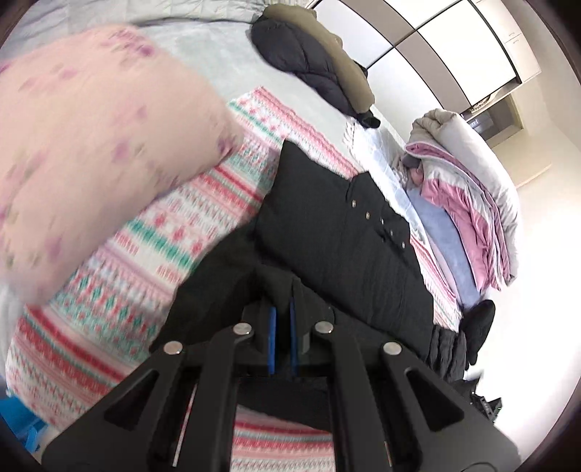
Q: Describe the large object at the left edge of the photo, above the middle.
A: It looks like a pale pink pillow or cushion with a blurry, darker pink pattern.
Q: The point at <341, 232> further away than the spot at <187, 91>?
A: Yes
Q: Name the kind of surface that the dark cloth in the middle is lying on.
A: It is lying on a patterned fabric cover with red, green and white bands, which looks like bedding.
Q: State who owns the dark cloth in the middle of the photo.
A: Can't tell from the photo.
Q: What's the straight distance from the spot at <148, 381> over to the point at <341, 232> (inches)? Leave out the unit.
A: 13.2
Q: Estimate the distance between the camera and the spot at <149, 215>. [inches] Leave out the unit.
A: 8.7
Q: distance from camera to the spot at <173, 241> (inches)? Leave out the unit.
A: 9.1
